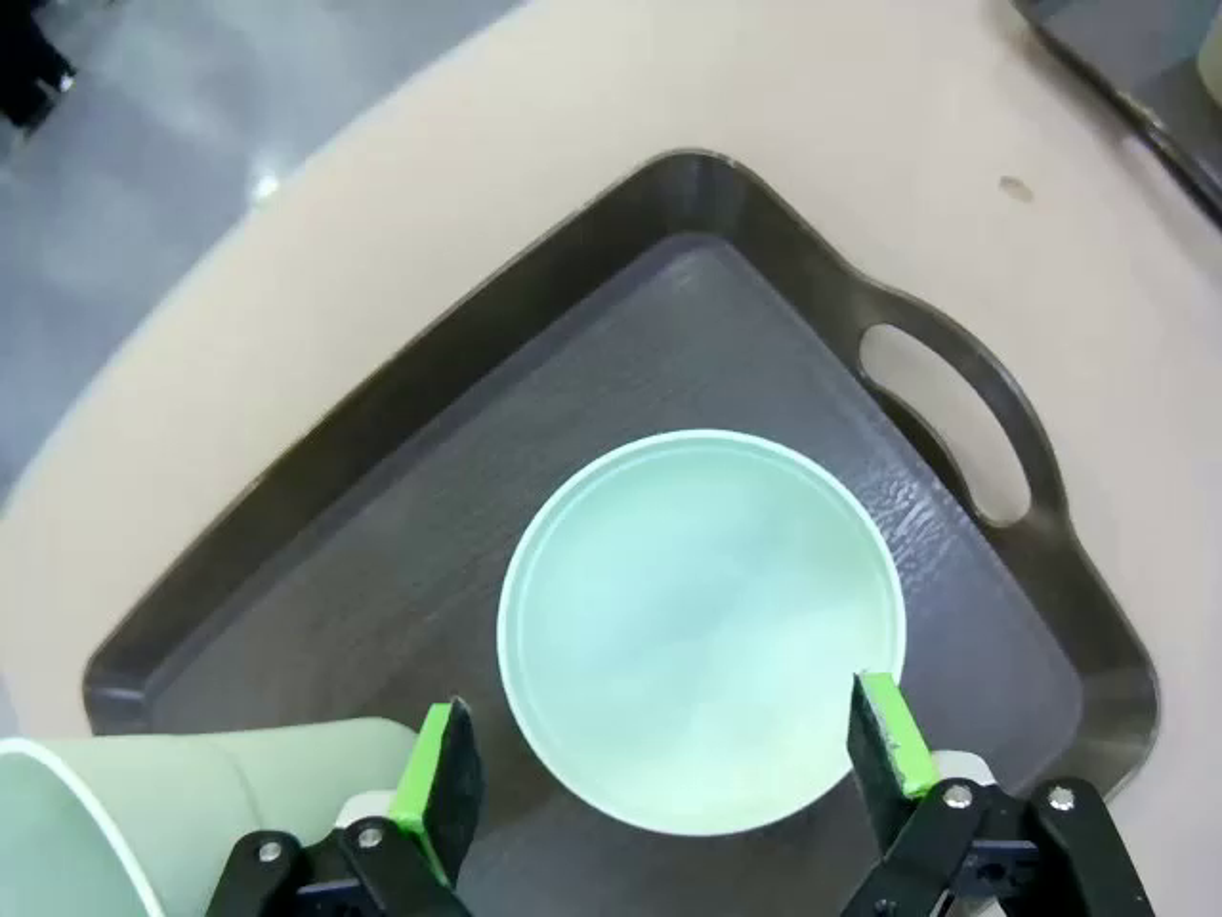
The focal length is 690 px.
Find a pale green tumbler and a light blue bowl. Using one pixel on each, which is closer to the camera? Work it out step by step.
Pale green tumbler: pixel (121, 826), depth ≈ 9.5 cm
Light blue bowl: pixel (701, 591), depth ≈ 22.1 cm
Compare the depths: 9.5 < 22.1
Answer: pale green tumbler
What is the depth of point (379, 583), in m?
0.26
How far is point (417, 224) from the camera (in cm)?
29.6
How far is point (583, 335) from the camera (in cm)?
26.5
